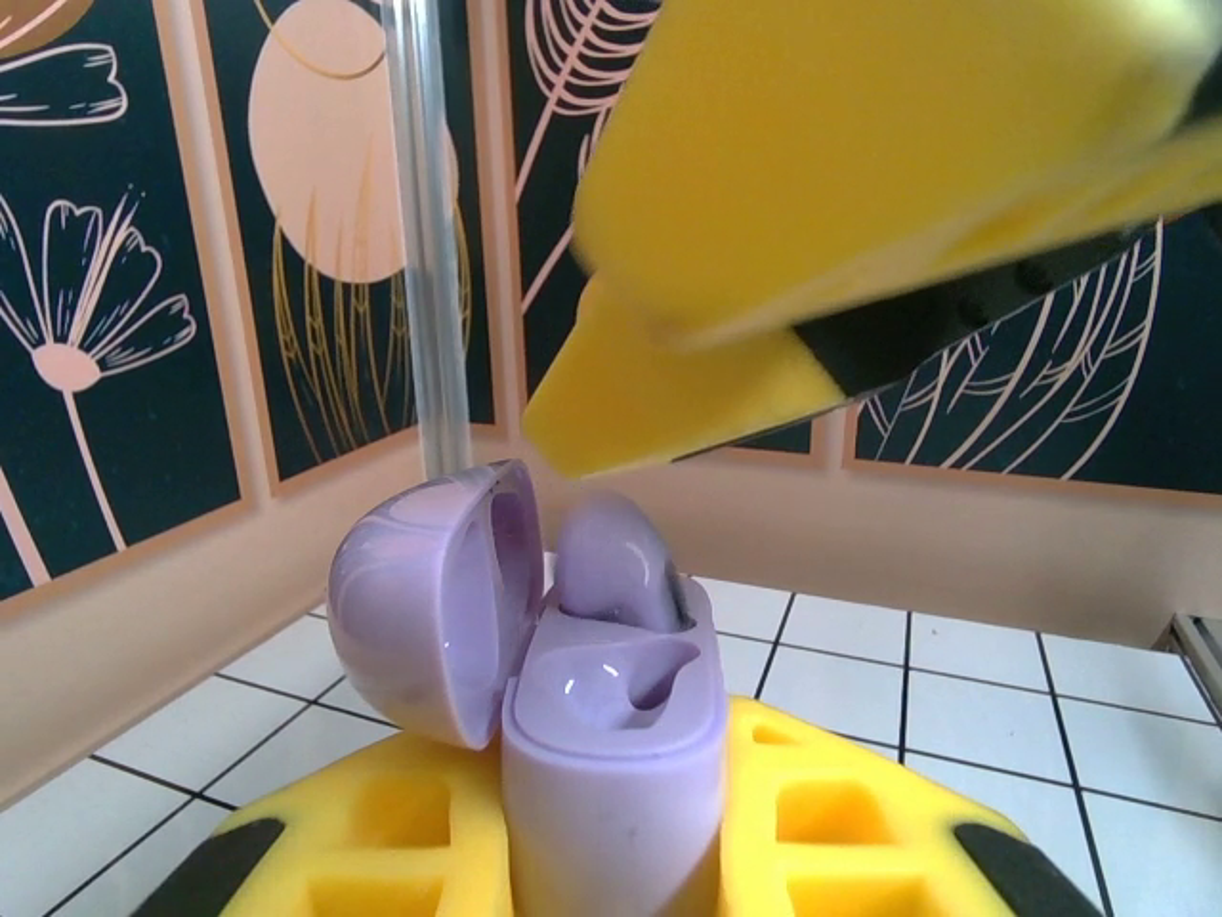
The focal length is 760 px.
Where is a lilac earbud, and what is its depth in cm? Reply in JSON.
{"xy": [617, 577], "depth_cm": 8.1}
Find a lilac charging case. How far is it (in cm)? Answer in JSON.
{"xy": [596, 677], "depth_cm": 7.0}
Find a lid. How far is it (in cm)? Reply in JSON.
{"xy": [434, 591], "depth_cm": 6.2}
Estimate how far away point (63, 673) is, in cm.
51.0
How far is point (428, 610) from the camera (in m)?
0.061
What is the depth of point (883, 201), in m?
0.049
